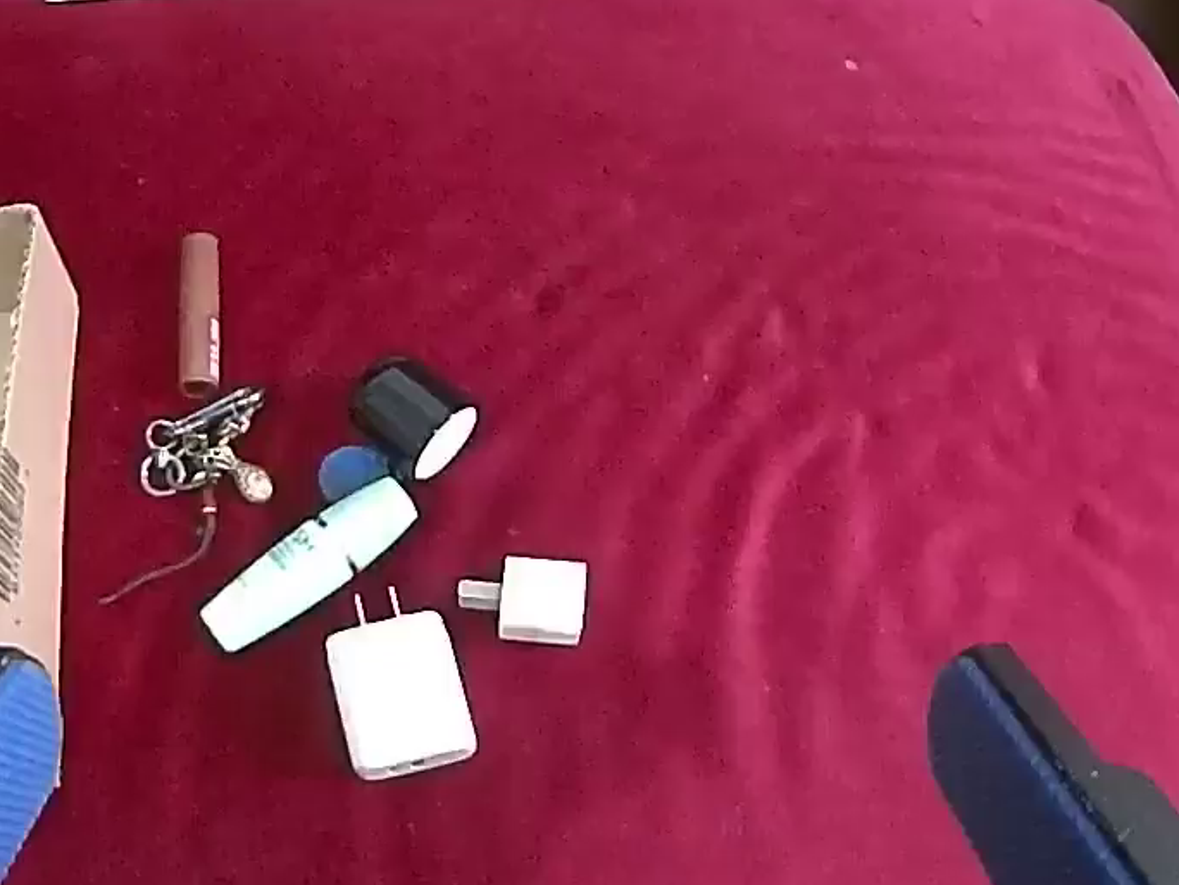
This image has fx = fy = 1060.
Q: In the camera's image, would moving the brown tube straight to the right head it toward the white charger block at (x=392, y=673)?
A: yes
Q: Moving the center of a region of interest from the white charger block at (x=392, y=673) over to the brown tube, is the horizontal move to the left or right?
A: left
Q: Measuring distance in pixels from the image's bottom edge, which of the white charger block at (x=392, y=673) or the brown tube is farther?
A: the brown tube
